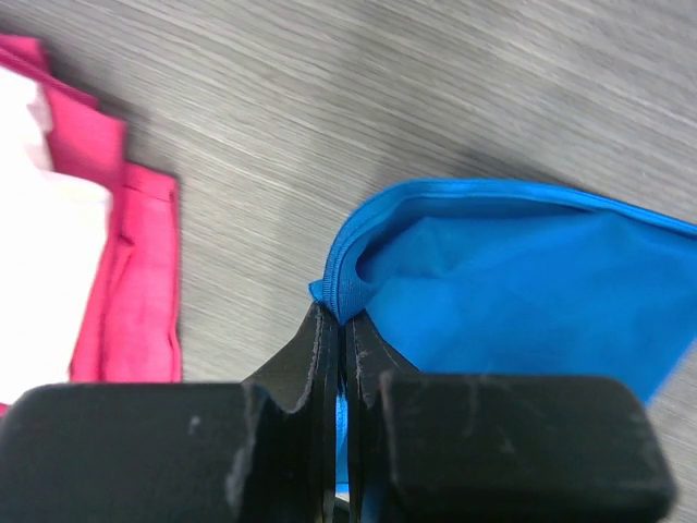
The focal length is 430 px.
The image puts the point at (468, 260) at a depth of 218 mm.
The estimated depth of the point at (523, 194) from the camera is 204 mm.
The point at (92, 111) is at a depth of 209 mm.
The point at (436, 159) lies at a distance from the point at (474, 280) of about 66 mm.
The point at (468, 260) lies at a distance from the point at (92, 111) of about 202 mm.
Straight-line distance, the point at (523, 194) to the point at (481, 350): 92 mm.
